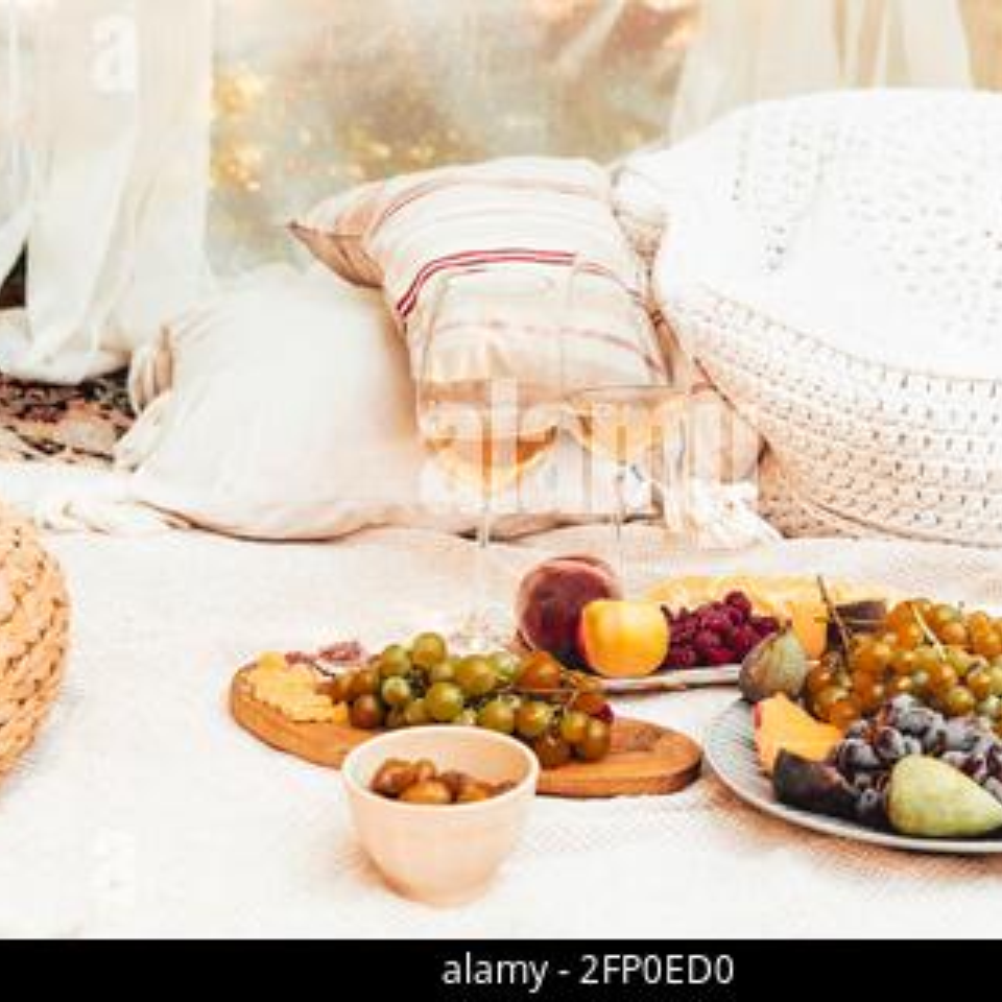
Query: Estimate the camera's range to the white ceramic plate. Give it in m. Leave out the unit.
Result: 1.66
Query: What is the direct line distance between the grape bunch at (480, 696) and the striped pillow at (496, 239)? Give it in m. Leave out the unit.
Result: 0.67
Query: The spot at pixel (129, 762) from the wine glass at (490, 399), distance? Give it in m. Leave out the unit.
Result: 0.34
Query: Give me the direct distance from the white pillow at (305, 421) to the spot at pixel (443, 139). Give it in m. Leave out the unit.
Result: 0.81
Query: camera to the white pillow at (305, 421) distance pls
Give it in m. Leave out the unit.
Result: 2.29
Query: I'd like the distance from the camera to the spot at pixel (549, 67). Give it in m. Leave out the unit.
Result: 3.03
